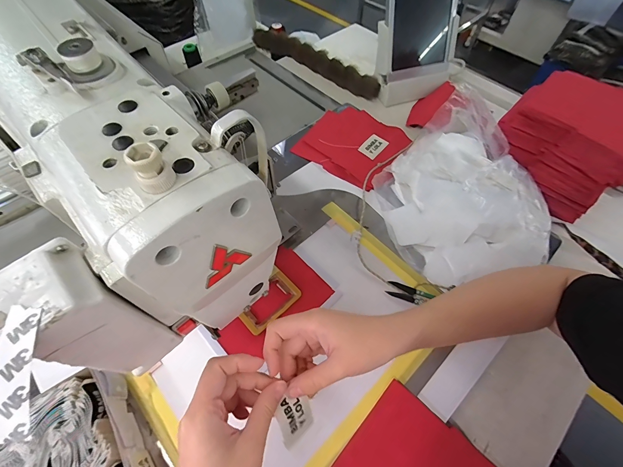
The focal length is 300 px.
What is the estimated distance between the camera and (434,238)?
0.446m

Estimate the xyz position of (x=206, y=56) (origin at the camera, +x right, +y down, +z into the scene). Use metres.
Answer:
(-0.301, -0.506, 0.857)

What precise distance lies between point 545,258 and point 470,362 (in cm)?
17.3

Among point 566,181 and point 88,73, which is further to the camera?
point 566,181

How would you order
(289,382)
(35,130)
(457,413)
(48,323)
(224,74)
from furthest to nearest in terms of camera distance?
(224,74) → (457,413) → (289,382) → (35,130) → (48,323)

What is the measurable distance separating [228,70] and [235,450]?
0.714 m

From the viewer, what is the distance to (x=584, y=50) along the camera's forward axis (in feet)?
6.109

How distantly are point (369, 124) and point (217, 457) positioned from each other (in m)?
0.543

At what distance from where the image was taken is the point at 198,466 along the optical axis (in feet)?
0.652

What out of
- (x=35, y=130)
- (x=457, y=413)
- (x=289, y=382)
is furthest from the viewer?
(x=457, y=413)

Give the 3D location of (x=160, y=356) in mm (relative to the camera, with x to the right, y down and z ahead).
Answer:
(-123, 100, 244)

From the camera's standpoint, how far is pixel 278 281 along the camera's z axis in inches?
16.29

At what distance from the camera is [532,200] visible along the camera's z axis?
16.76 inches

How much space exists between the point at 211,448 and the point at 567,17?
2743mm

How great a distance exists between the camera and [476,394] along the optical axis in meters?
0.365

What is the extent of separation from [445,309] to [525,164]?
0.340 meters

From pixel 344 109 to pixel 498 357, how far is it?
0.504 m

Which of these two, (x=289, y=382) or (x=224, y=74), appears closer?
(x=289, y=382)

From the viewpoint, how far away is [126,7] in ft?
3.775

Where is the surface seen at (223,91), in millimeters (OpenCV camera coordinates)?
(-71, -115, 242)

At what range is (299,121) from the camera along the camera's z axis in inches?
24.69

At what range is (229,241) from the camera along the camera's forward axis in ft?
0.654
